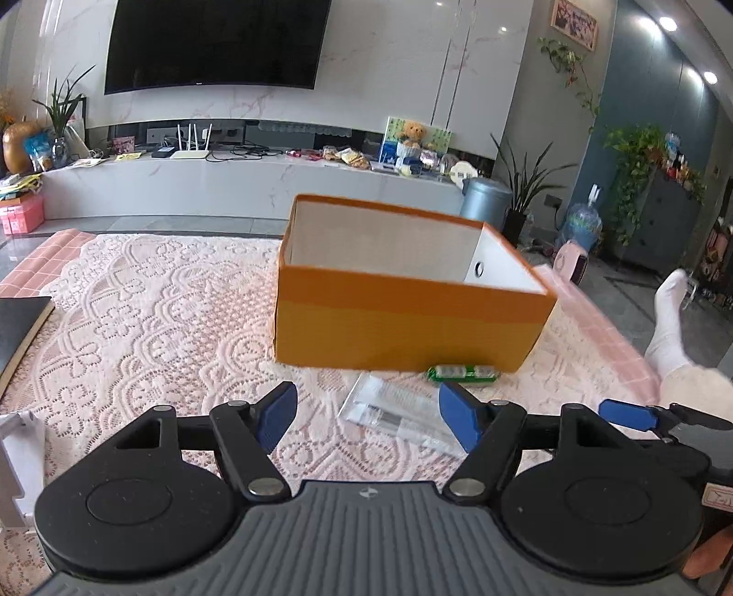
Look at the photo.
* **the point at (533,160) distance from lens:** 76.6 inches
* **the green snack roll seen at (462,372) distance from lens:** 13.7 inches
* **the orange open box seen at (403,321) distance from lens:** 12.6 inches
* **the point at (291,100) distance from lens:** 60.2 inches
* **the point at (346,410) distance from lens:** 11.9 inches
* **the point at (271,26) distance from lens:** 46.7 inches
